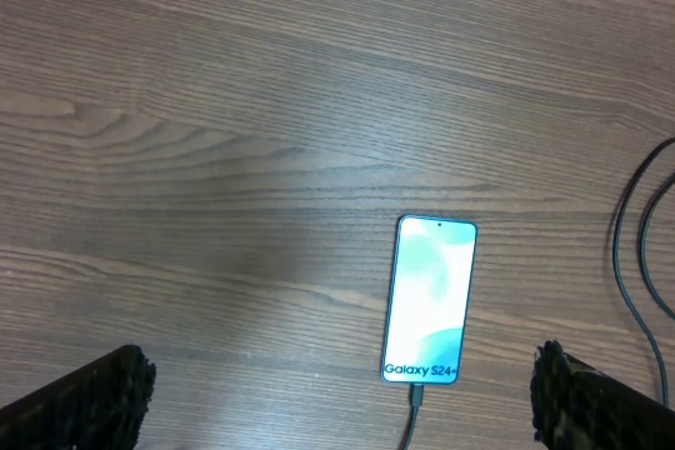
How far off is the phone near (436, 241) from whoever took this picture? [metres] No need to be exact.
Around 0.37 metres.
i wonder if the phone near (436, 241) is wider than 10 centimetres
no
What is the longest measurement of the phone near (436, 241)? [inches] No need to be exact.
6 inches, roughly.
